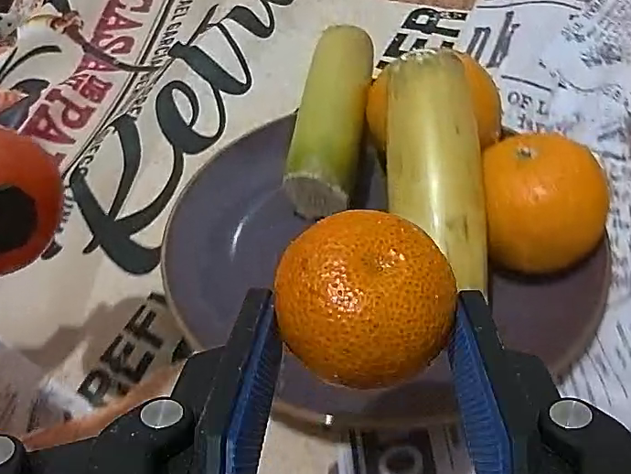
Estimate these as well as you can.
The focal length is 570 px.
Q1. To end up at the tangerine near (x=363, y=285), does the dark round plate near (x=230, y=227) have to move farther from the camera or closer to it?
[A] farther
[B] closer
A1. B

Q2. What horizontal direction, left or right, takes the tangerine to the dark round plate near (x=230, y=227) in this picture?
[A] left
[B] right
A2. A

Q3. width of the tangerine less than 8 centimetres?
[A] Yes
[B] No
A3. A

